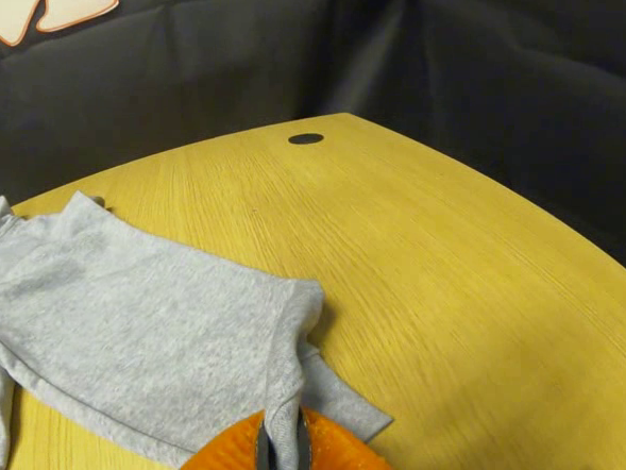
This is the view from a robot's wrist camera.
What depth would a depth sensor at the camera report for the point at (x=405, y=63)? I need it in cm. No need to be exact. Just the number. 62
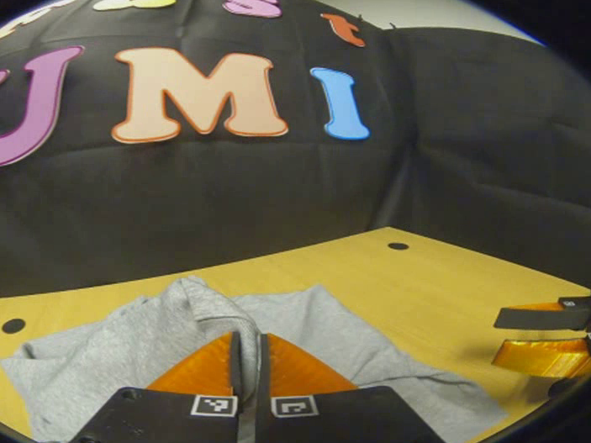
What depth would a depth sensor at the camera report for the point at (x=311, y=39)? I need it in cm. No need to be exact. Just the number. 56
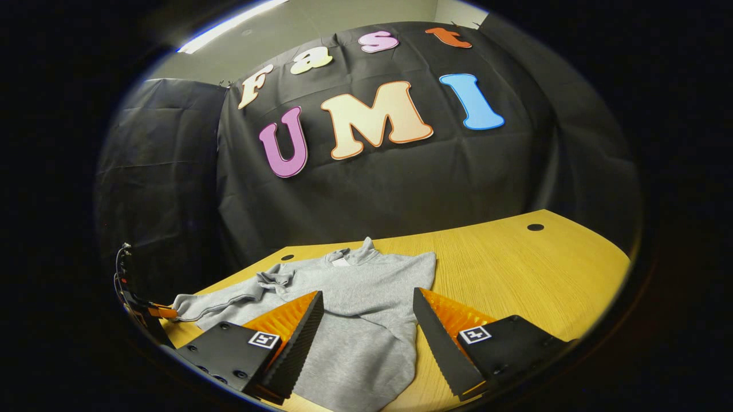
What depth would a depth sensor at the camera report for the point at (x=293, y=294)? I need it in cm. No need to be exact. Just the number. 35
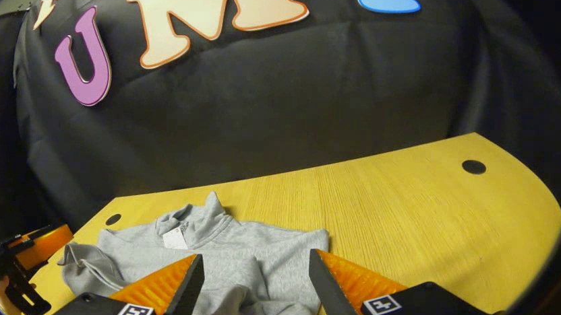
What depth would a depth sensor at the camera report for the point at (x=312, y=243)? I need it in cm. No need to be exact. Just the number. 25
